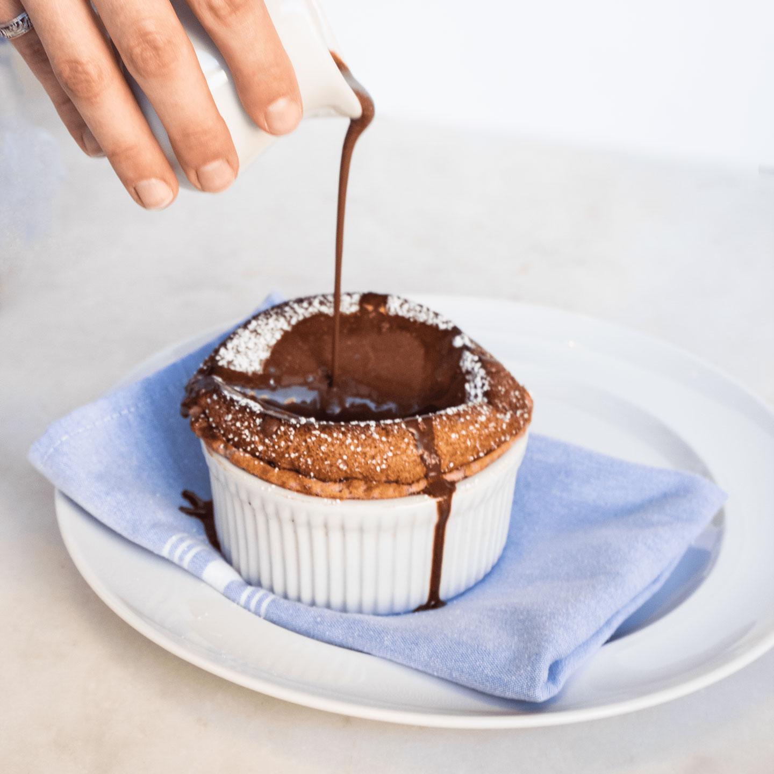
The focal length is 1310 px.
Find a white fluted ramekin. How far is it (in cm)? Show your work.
Pixel: (360, 537)
Opposite edges: (218, 537), (506, 535)
Apparent size = √((506 − 218)² + (537 − 535)²) = 288 px
Physical size ≈ 8.1 cm
Depth = focal length × physical size / apparent size = 1310 × 8.1 / 288 = 36.8 cm
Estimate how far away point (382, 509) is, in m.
0.352
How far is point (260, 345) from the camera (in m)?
0.400
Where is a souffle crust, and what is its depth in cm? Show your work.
Pixel: (367, 408)
Opposite edges: (187, 392), (531, 405)
Apparent size = √((531 − 187)² + (405 − 392)²) = 344 px
Physical size ≈ 10.2 cm
Depth = focal length × physical size / apparent size = 1310 × 10.2 / 344 = 38.8 cm
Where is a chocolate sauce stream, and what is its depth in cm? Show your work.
Pixel: (342, 195)
Opposite edges: (330, 383), (346, 67)
Apparent size = √((346 − 330)² + (383 − 67)²) = 316 px
Physical size ≈ 8.9 cm
Depth = focal length × physical size / apparent size = 1310 × 8.9 / 316 = 36.9 cm
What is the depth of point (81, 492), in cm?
36.6
